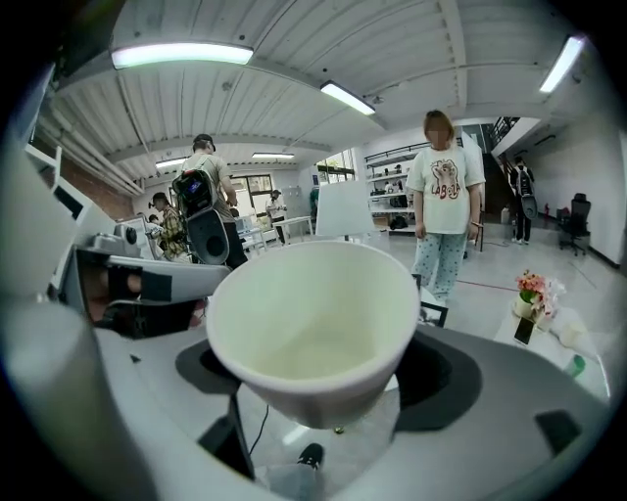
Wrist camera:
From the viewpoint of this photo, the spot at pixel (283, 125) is 2.622 m away.
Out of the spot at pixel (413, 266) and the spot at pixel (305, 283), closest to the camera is the spot at pixel (305, 283).
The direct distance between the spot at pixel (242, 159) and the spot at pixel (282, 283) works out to 5.001 m.
